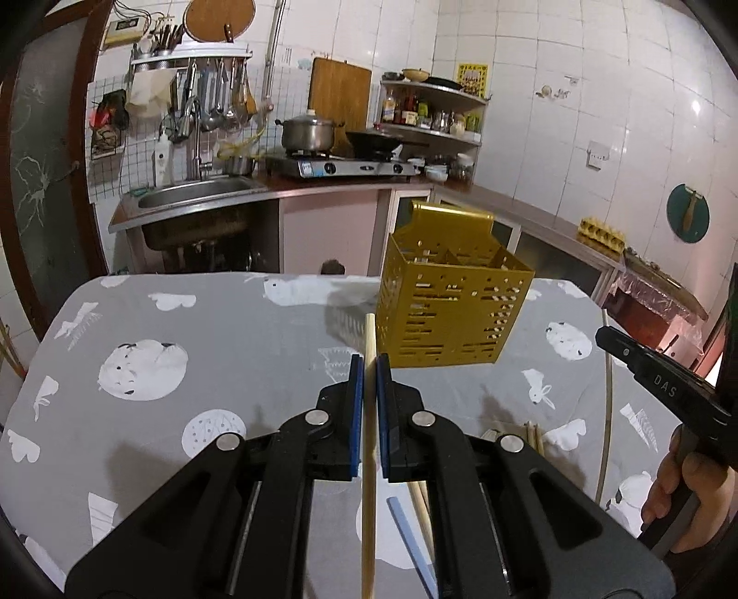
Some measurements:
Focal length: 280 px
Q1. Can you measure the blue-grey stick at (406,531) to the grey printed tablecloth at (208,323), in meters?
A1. Roughly 0.315 m.

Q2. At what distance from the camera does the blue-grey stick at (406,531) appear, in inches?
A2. I'd estimate 6.2 in.

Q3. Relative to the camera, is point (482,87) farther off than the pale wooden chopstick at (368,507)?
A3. yes

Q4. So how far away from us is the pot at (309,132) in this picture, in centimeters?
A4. I'd say 107.9 cm.

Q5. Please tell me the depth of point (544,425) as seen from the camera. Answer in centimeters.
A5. Roughly 24.7 cm from the viewpoint.

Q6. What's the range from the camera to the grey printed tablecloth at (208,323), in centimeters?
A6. Its depth is about 31.8 cm.

